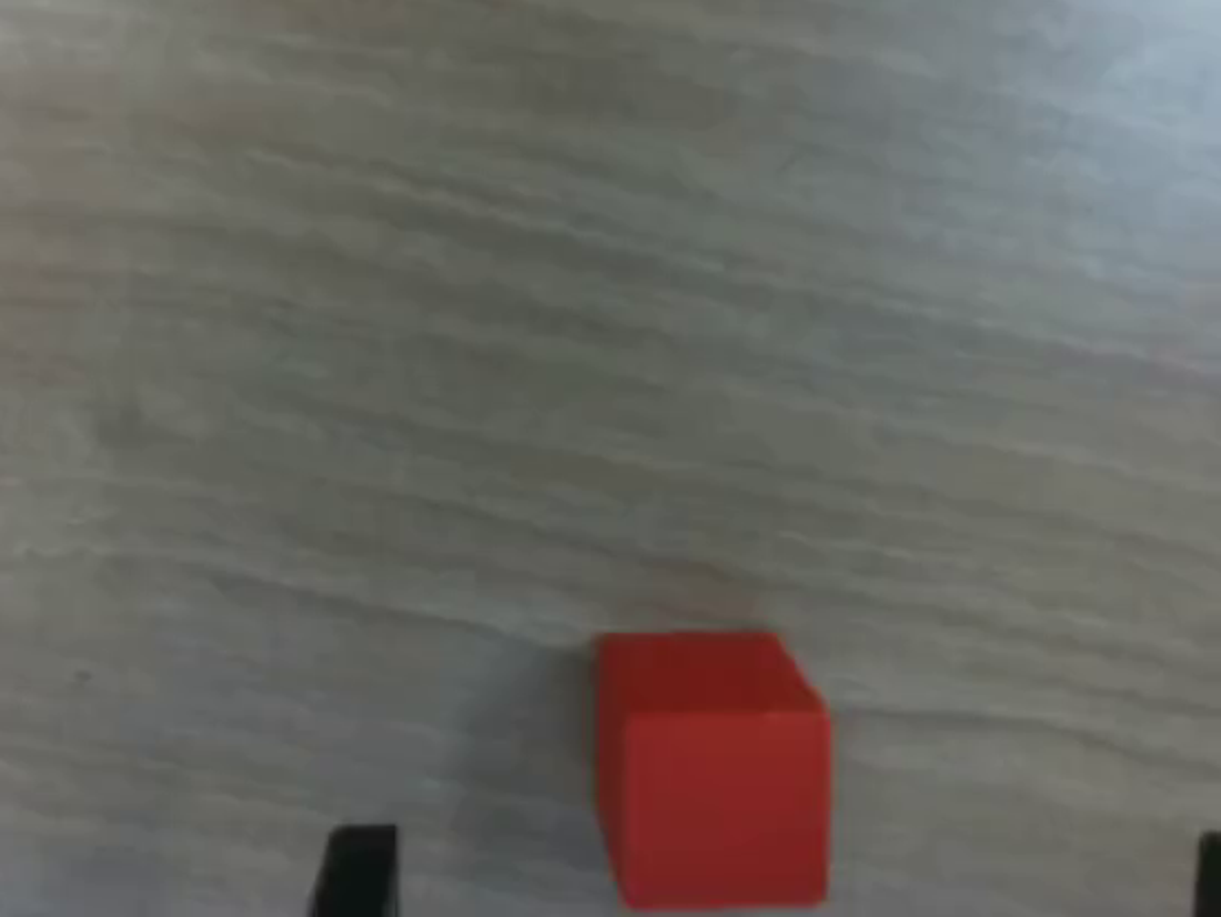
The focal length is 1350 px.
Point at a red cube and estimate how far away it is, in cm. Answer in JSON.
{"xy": [715, 729], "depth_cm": 15.9}
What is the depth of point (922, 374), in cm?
18.2
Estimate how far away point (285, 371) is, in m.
0.18
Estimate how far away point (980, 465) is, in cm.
18.5
